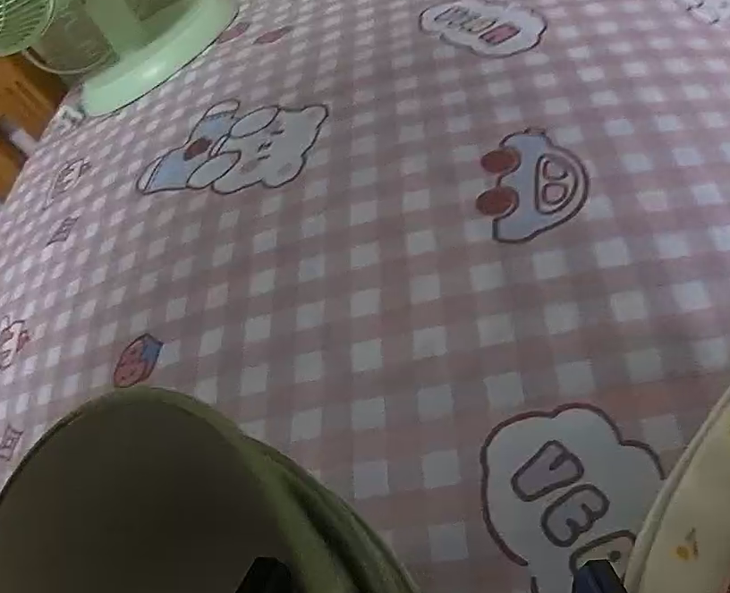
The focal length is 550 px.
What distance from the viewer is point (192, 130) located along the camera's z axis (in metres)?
0.349

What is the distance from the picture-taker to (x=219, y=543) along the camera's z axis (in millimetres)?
124

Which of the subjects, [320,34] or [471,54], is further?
[320,34]

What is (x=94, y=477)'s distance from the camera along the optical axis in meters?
0.118

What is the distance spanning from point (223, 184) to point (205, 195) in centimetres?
1.2

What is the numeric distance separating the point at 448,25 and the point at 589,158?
0.156 m

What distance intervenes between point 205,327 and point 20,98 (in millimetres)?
551

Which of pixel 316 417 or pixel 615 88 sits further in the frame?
pixel 615 88

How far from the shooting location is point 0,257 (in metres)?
0.385

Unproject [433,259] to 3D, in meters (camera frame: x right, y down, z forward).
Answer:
(0.026, -0.015, 0.214)

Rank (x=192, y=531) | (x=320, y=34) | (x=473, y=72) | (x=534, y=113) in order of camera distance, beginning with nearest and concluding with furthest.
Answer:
(x=192, y=531), (x=534, y=113), (x=473, y=72), (x=320, y=34)

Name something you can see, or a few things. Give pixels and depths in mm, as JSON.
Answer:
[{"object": "yellow floral plate", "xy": [713, 497], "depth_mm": 98}, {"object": "pink checked cloth", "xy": [436, 265], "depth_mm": 212}]

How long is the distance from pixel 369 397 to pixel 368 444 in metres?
0.017

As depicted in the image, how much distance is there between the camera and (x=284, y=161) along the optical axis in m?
0.286

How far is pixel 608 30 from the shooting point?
0.884ft

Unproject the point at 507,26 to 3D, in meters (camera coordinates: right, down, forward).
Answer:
(0.077, -0.165, 0.294)

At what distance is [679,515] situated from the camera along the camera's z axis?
100 millimetres

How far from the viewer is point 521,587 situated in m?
0.138
